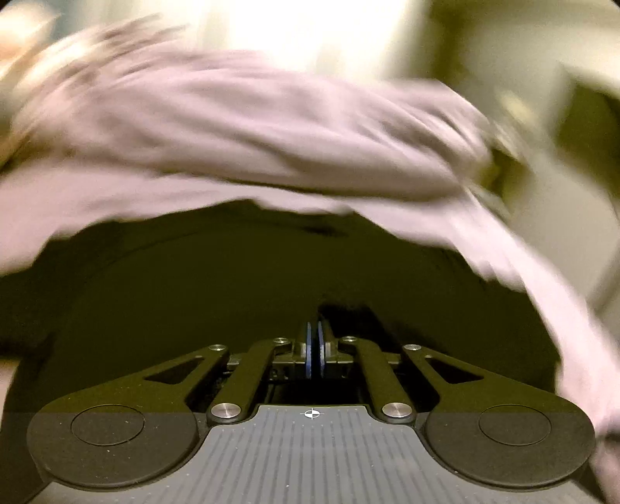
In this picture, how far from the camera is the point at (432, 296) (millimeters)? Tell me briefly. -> Somewhere near 264 mm.
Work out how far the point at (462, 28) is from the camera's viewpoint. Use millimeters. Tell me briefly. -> About 2252 mm from the camera.
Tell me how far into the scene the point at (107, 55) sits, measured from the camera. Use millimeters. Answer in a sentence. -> I'd estimate 479 mm.
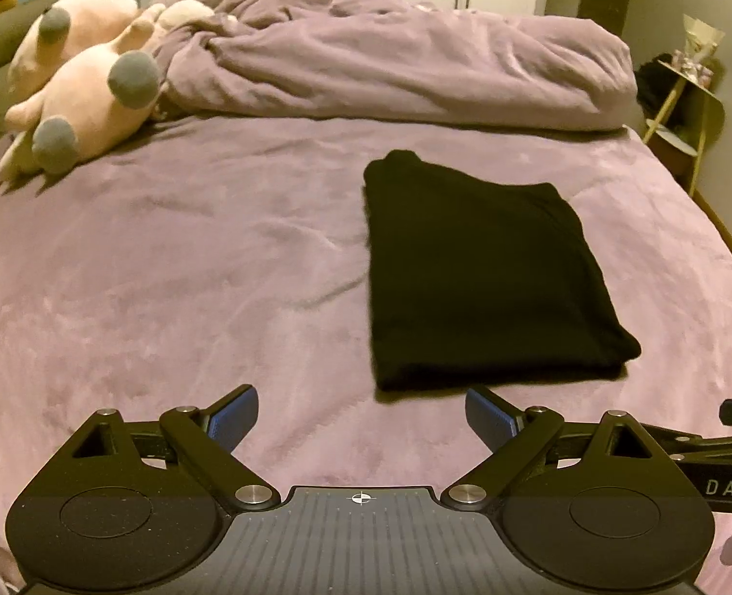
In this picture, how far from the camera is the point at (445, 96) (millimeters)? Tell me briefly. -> Somewhere near 509 mm.
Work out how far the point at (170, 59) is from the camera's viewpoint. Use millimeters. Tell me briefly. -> About 551 mm from the camera.
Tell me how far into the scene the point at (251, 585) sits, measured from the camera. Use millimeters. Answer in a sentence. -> I'd estimate 38 mm.
